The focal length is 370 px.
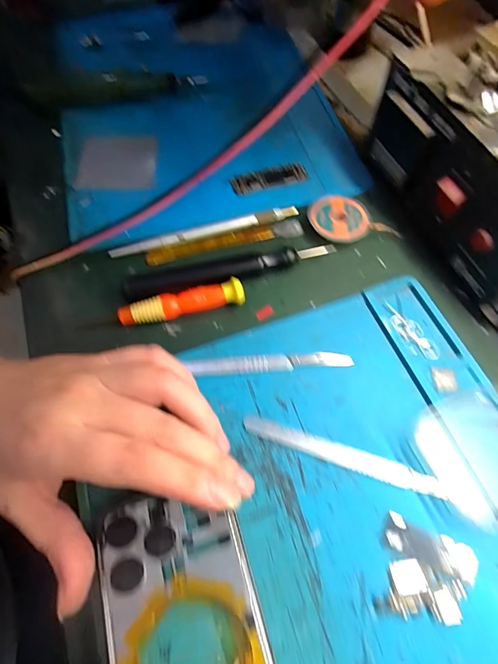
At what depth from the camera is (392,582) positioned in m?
0.18

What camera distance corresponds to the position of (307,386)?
0.765 feet

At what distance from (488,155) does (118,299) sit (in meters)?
0.24

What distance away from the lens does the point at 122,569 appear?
0.596 feet

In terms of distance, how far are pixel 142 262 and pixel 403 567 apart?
0.823ft

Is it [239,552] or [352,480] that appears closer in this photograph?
[239,552]

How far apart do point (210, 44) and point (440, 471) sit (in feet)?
1.55

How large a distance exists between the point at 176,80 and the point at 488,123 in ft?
0.90

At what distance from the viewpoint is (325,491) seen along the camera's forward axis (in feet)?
0.68

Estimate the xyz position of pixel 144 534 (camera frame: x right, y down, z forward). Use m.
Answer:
(-0.053, 0.103, 0.190)

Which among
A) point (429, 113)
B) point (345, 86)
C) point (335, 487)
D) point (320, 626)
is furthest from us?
point (345, 86)

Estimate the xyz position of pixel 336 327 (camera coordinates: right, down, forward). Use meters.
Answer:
(0.059, -0.003, 0.251)

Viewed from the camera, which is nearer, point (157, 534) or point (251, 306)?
point (157, 534)

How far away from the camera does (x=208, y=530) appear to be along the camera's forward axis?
7.56 inches

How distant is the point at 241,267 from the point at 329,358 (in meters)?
0.09

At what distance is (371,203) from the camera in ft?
0.97

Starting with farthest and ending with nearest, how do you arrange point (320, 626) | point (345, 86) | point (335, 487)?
point (345, 86), point (335, 487), point (320, 626)

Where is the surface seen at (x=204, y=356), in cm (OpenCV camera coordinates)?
(-2.9, 1.6, 24.3)

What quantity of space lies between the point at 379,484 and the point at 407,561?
0.04 m

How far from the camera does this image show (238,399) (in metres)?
0.23

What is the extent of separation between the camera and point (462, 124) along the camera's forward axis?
214 mm

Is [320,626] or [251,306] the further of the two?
[251,306]

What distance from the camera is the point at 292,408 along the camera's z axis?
228 millimetres
